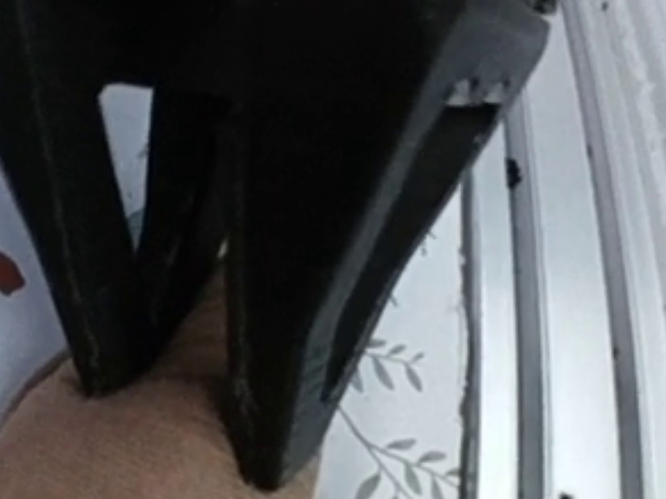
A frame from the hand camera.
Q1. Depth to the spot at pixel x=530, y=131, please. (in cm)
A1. 21.8 centimeters, roughly.

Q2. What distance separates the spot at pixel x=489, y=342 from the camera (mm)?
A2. Around 178 millimeters.

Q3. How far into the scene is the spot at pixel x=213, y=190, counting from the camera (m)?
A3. Estimated at 0.124 meters.

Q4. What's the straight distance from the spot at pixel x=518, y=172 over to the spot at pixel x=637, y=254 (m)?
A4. Around 0.041 meters, point to point.

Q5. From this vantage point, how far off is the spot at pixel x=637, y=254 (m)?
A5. About 0.208 meters.

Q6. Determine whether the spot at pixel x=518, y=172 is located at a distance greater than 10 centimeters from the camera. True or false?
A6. True.

